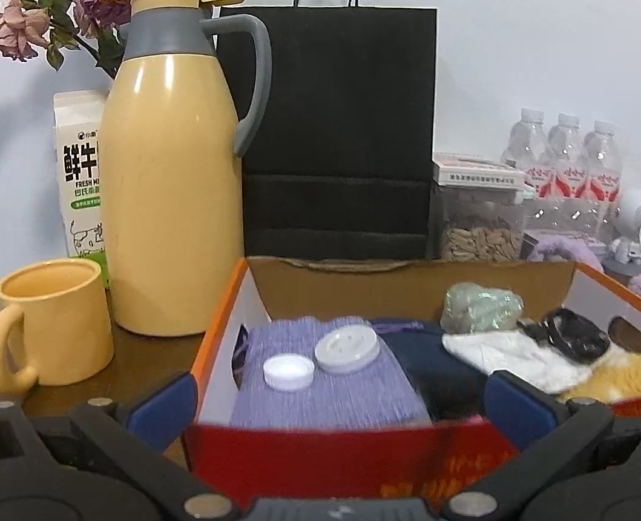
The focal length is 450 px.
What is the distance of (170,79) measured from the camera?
342mm

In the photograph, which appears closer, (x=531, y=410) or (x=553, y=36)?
(x=531, y=410)

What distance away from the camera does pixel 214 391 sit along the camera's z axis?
0.718 ft

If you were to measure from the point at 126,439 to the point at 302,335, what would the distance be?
0.748ft

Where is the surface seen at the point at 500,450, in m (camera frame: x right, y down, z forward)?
(0.082, 0.087, 0.182)

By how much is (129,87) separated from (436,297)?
327 mm

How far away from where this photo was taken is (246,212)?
1.700ft

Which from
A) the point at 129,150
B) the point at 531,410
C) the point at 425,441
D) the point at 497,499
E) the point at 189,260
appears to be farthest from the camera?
the point at 189,260

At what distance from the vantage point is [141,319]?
0.381 meters

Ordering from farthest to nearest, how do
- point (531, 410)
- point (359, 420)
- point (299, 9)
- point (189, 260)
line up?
point (299, 9) > point (189, 260) > point (359, 420) > point (531, 410)

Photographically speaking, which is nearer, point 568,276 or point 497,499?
point 497,499

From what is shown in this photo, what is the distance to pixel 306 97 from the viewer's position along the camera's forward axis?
484 mm

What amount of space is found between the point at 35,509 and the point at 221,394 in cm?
18.1

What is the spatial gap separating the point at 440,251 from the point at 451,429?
1.213ft

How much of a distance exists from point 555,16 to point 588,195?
27.1 centimetres

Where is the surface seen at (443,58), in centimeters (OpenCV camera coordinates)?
(16.5, -27.6, 55.8)

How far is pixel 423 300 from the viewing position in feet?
1.312

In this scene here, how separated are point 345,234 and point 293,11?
0.877 feet

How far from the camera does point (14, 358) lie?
0.276 m

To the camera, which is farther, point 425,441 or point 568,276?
point 568,276

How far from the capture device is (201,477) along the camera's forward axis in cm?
18.3

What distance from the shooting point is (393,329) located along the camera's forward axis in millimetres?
306

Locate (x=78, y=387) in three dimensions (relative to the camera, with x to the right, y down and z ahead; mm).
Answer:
(-189, 98, 307)
